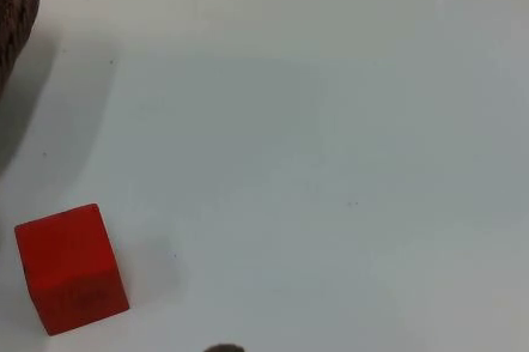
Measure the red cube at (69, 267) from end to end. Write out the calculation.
Real span ≈ 6.6 cm
Endpoints: (54, 215), (87, 324)
Span in the image = sqrt((87 - 54)^2 + (324 - 215)^2) = 114 px
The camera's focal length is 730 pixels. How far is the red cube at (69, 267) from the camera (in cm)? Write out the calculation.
Distance = focal length * real span / span in the image = 730 * 6.6 / 114 = 42.3 cm
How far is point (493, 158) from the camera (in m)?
0.516
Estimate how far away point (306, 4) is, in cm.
63.3
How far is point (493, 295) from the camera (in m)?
0.442
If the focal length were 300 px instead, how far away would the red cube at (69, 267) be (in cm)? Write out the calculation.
Distance = focal length * real span / span in the image = 300 * 6.6 / 114 = 17.4 cm
